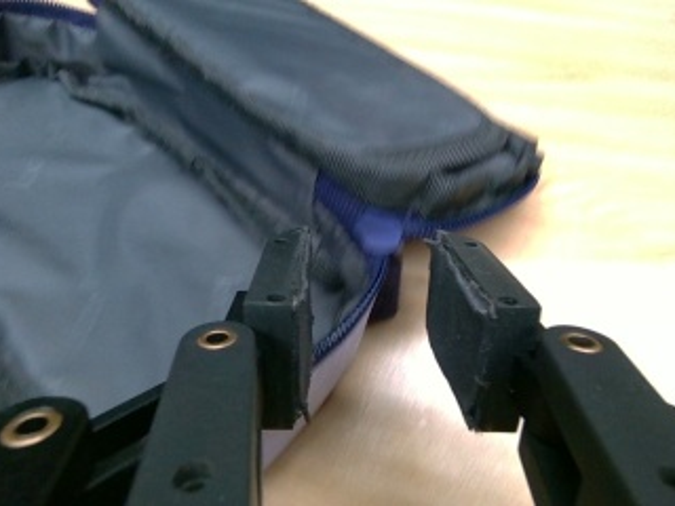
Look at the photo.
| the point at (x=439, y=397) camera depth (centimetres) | 13.4 |
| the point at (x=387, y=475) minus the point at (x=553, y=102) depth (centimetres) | -8.1 |
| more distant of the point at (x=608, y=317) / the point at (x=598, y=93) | point at (x=598, y=93) |
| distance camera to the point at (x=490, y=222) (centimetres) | 16.8 |
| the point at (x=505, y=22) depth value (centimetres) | 24.1 |
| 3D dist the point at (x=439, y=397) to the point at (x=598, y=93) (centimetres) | 16.0 |
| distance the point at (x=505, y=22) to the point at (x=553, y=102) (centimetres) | 6.6 |
